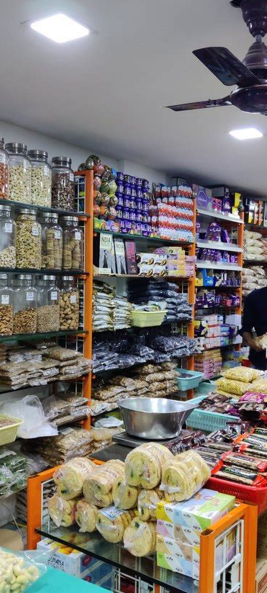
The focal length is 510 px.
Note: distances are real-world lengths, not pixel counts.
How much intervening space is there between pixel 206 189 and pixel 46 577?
520 cm

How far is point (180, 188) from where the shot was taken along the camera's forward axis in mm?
5331

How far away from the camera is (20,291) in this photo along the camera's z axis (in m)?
3.56

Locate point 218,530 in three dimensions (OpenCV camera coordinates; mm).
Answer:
(232, 637, 1383)

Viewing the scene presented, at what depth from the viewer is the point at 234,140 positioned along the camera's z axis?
170 inches

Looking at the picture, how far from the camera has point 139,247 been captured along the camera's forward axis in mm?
5426

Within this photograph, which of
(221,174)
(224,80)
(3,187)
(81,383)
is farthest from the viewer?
(221,174)

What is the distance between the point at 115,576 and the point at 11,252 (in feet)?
7.00

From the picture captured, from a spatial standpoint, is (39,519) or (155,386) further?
(155,386)

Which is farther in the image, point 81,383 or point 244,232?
point 244,232

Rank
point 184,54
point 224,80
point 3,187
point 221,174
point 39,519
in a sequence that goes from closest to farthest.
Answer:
point 39,519 < point 224,80 < point 184,54 < point 3,187 < point 221,174

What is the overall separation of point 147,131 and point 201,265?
6.81 feet

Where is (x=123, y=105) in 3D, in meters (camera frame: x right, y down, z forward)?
(-0.07, -1.33, 3.51)

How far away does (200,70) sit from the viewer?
289 centimetres

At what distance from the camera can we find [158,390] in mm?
4956

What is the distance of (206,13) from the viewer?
2272mm

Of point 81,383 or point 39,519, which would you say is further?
point 81,383

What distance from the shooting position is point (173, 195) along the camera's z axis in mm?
5305

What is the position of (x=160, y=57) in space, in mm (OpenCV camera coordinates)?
(144, -1296, 2737)

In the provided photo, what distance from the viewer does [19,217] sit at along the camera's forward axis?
11.5ft

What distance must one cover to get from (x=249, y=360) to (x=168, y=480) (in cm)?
356

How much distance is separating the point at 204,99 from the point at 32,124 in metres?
1.39

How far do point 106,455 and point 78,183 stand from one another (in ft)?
8.66
